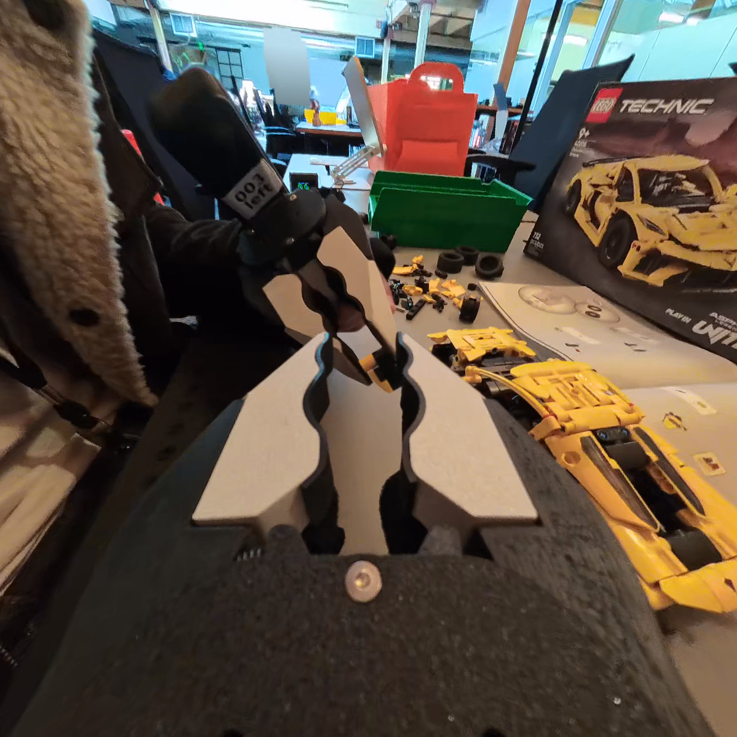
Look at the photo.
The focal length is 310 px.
In this photo, does point x=617, y=13 lie less than 200cm from the point the shot was taken from?
Options: Yes | No
=> No
Would point x=490, y=522 be more than 3cm from the camera in this shot?
Options: No | Yes
=> Yes
Point x=99, y=486 is how far from the camera?
Options: 22cm | 40cm | 72cm | 12cm
=> 22cm
More than 1000cm between the camera and point x=130, y=31?
Options: Yes | No
=> No
Estimate the true distance between point x=99, y=486 and point x=490, y=522.
Options: 28cm | 19cm
=> 28cm
Determine the distance from point x=561, y=149 to point x=617, y=13.
Options: 311cm | 544cm
=> 544cm
